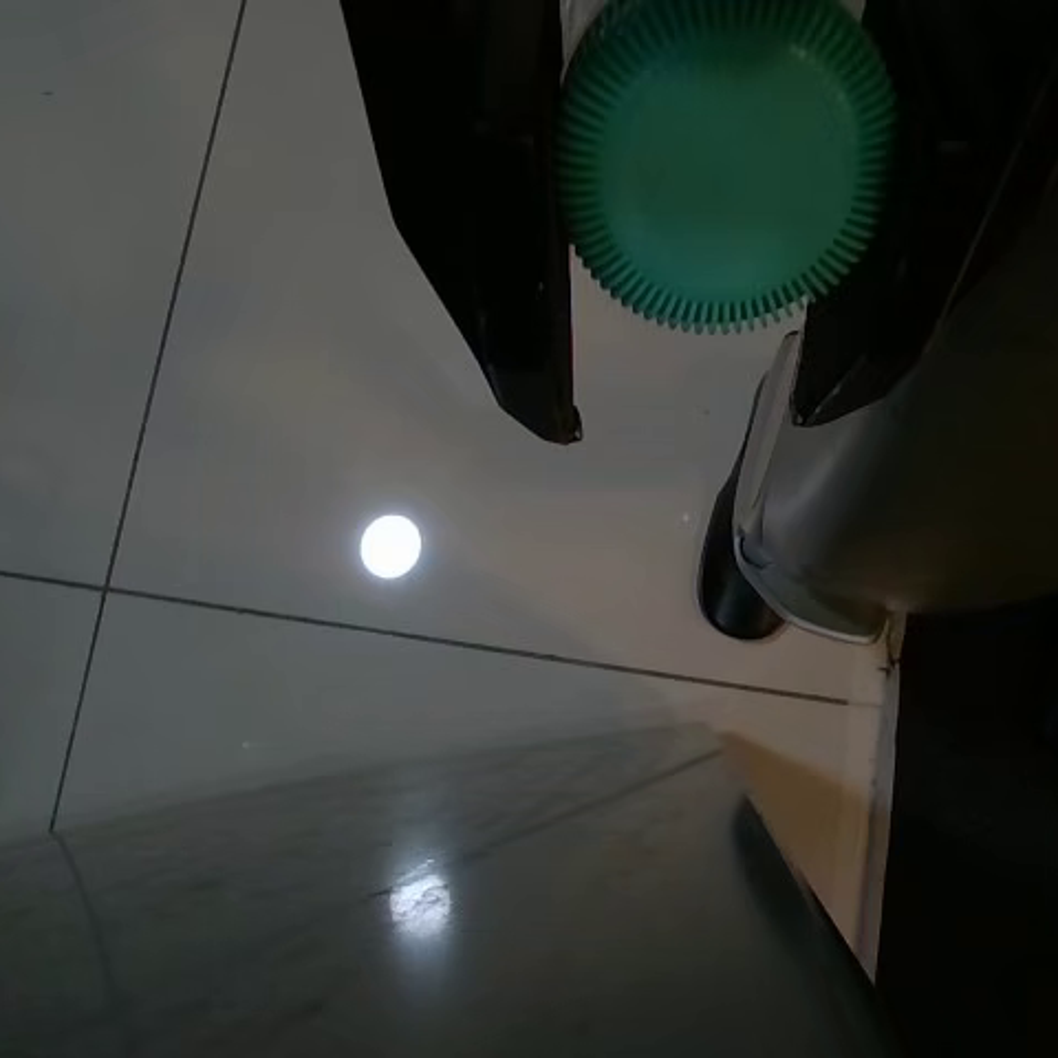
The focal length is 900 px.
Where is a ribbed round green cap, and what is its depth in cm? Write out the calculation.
Position in the image: (724, 131)
Endpoints: (558, 165), (887, 165)
Span in pixels = 887 − 558 = 329 px
Real span ≈ 2.8 cm
Depth = focal length × real span ÷ span in pixels = 900 × 2.8 ÷ 329 = 7.7 cm
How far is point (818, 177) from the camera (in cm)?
7.7
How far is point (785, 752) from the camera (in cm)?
57.9
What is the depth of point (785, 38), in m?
0.07
